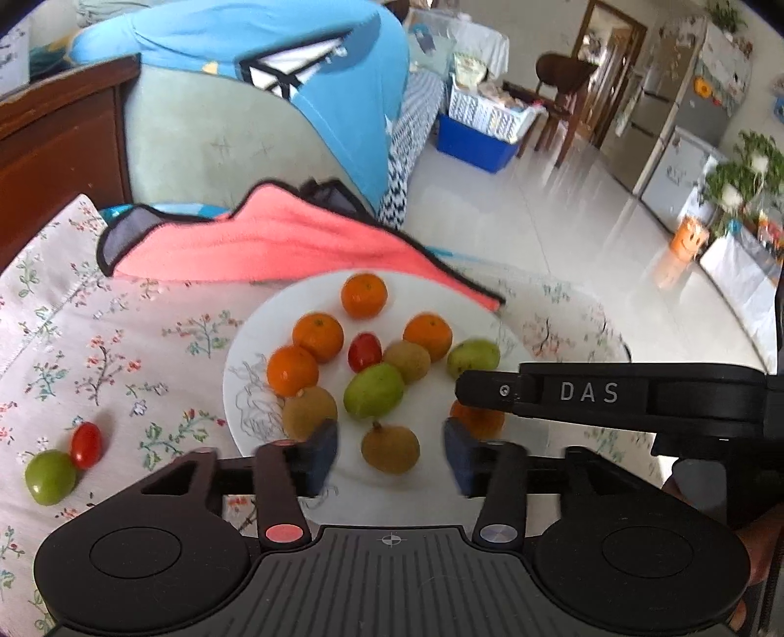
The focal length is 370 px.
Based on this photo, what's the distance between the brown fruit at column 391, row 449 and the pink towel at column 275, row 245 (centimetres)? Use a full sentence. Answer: The distance separating the brown fruit at column 391, row 449 and the pink towel at column 275, row 245 is roughly 18.9 centimetres.
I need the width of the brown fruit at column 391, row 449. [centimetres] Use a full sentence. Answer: A grasp on the brown fruit at column 391, row 449 requires a jaw opening of about 3.0 centimetres.
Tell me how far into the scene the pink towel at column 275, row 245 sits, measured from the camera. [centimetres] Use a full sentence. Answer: From the lens, the pink towel at column 275, row 245 is about 27.8 centimetres away.
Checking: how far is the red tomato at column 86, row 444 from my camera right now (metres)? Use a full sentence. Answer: Along the camera's viewing axis, the red tomato at column 86, row 444 is 0.142 metres out.
